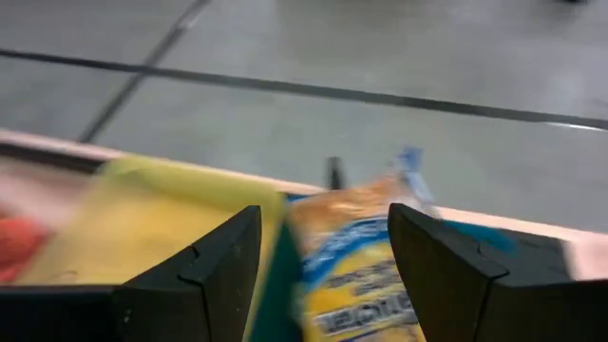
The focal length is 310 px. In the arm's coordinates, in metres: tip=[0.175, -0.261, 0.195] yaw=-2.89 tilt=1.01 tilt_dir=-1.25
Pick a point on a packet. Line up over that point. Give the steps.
Packet: at (355, 304)
Spot straight below the gripper: (337, 306)
Error right in the picture ≈ 0.013 m
Error up in the picture ≈ 0.001 m
Picture right, in the arm's axes = (cos(yaw), sin(yaw)) = (cos(-2.89), sin(-2.89)) = (-0.969, -0.249)
Picture up, in the arm's axes = (-sin(yaw), cos(yaw)) = (0.249, -0.969)
Move = error right * picture right + error up * picture up = 0.013 * (-0.969, -0.249) + 0.001 * (0.249, -0.969) = (-0.012, -0.004) m
New position = tip + move = (0.175, -0.261) + (-0.012, -0.004) = (0.163, -0.265) m
Distance to move = sqrt((-0.012)^2 + (-0.004)^2) = 0.013 m
Lined up already (within 0.02 m)? 0.013 < 0.02, so yes
